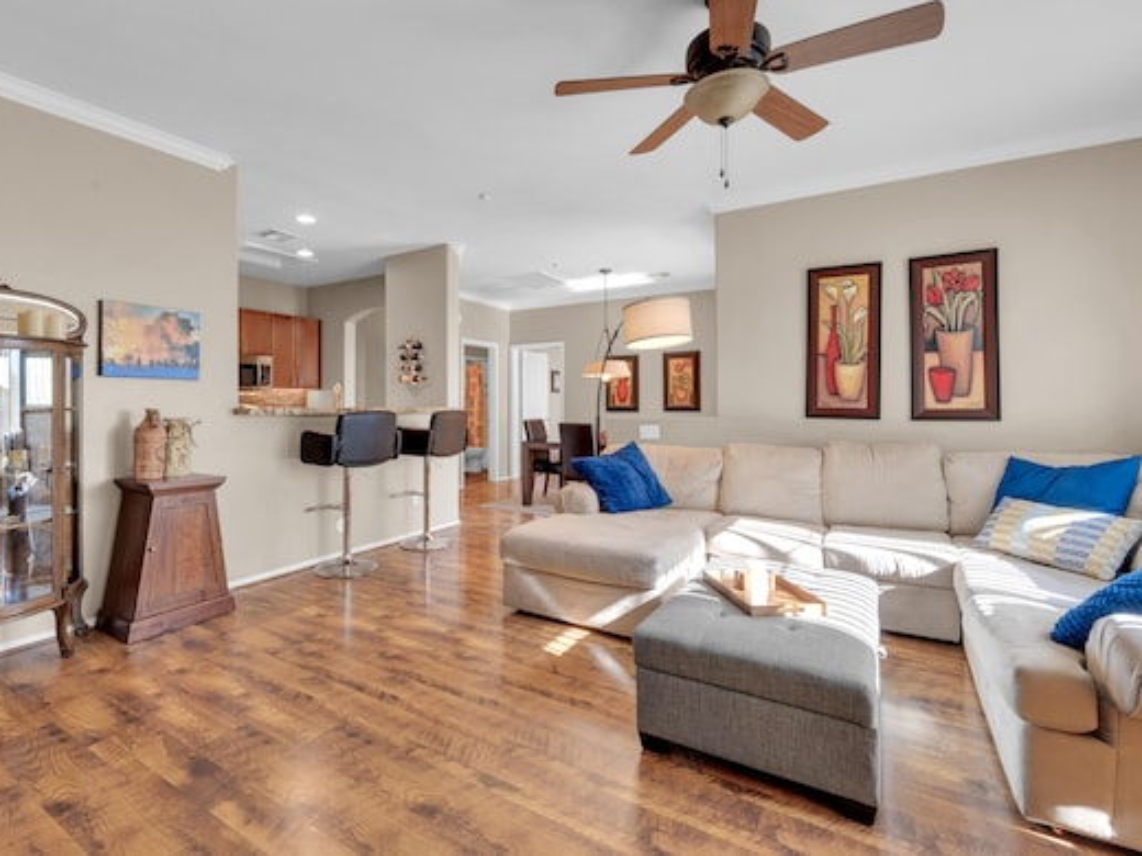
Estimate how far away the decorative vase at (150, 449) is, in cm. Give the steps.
Edges: (151, 408), (148, 482)
Actual size: about 37.6 cm
Apparent size = sqrt((151 - 148)^2 + (482 - 408)^2) = 74 px
Focal length: about 590 px
Distance from the camera = focal length * actual size / apparent size = 590 * 37.6 / 74 = 299.8 cm
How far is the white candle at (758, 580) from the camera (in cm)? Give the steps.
Edges: (757, 561), (757, 605)
Actual size: about 16.0 cm
Apparent size = 605 - 561 = 44 px
Distance from the camera = focal length * actual size / apparent size = 590 * 16.0 / 44 = 214.5 cm
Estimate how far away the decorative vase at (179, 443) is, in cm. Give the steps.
Edges: (181, 417), (181, 476)
Actual size: about 31.2 cm
Apparent size = 476 - 417 = 59 px
Distance from the camera = focal length * actual size / apparent size = 590 * 31.2 / 59 = 312.0 cm
